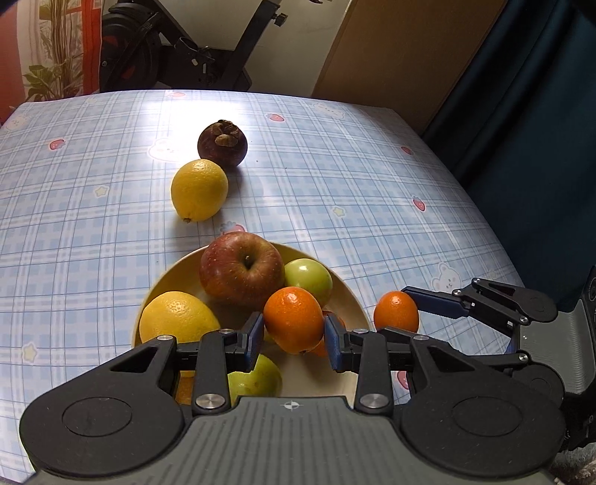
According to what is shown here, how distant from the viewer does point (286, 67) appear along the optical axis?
1131mm

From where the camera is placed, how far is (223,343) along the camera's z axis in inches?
3.83

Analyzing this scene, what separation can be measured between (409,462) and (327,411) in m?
0.02

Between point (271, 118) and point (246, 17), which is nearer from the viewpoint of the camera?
point (271, 118)

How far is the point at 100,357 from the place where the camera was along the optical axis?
17.6 cm

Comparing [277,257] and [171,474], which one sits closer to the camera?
[171,474]

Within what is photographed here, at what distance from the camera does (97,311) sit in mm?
194

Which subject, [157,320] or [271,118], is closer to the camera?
[157,320]

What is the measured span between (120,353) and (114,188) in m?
0.18

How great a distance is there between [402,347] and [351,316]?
152mm

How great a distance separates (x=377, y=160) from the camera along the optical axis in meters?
0.44

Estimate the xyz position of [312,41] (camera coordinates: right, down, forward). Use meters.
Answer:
(0.089, -0.961, 1.001)

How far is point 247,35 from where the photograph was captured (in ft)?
2.44

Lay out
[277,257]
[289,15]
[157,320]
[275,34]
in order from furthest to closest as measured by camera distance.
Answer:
[275,34], [289,15], [277,257], [157,320]

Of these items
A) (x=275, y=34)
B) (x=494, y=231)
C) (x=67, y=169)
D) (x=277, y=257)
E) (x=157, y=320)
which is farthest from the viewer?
(x=275, y=34)

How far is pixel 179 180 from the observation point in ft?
0.78

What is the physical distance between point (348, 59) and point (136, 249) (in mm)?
618

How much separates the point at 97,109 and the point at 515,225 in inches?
31.79

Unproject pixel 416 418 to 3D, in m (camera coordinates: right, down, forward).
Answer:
(0.028, 0.038, 0.050)

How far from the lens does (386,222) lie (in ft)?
1.18

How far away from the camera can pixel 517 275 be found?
0.41m

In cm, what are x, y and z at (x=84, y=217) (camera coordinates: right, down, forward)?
(-22.1, -3.7, 23.3)

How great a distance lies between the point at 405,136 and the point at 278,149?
33.8cm
